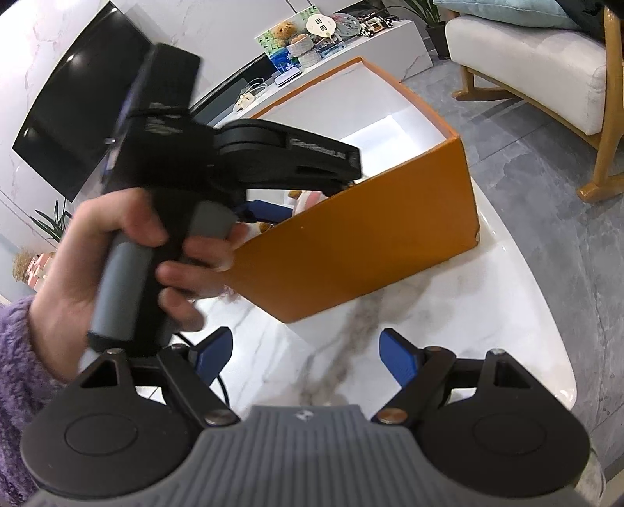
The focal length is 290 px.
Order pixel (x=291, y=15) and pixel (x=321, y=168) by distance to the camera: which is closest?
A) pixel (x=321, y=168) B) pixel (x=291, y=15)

A) pixel (x=321, y=168)

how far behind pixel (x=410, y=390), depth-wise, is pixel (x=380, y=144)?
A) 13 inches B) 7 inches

A) 13 inches

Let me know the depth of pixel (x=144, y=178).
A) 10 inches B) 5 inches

B) 5 inches

